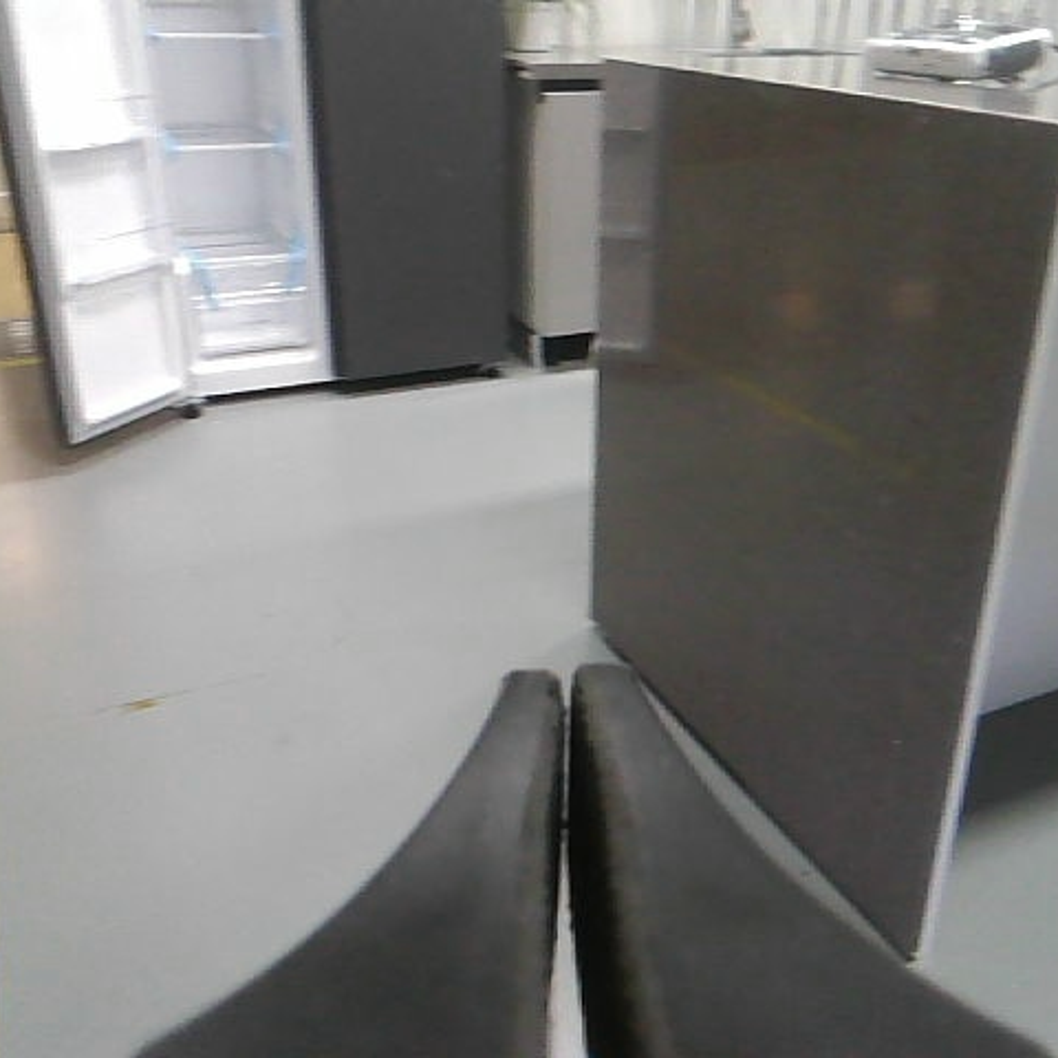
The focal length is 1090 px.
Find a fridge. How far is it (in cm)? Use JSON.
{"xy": [188, 148], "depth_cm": 264.1}
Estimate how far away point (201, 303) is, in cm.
275.2
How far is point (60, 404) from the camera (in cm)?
236.8
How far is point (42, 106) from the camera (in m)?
2.161
